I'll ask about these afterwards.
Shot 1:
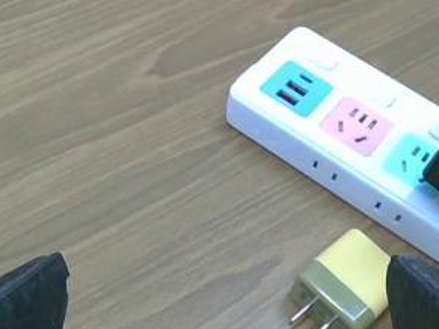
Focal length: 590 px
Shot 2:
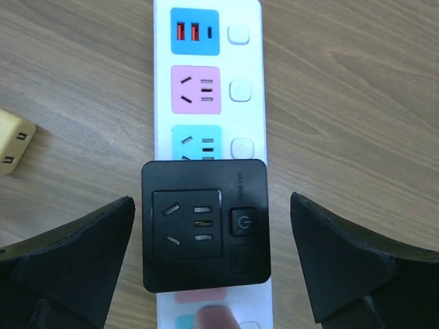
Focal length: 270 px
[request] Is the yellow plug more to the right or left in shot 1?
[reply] Right
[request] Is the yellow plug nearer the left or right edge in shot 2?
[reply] Left
